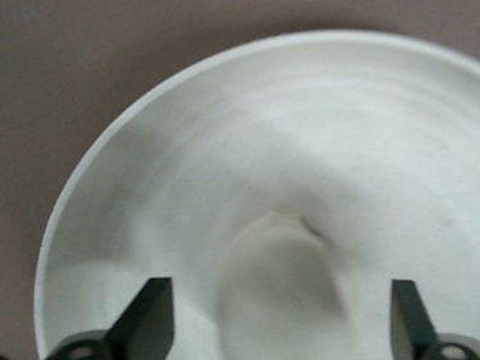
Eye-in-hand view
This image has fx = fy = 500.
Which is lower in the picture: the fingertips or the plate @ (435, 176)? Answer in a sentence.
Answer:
The fingertips are lower in the picture.
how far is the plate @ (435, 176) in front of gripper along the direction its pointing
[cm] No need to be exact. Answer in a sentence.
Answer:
In the pointing direction, the distance still to close between the jaws and the plate @ (435, 176) is 2 cm.
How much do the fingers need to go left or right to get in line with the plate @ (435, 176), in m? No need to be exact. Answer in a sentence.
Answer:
Measured sideways from the fingers, the position of the plate @ (435, 176) is 0.05 m to the right.
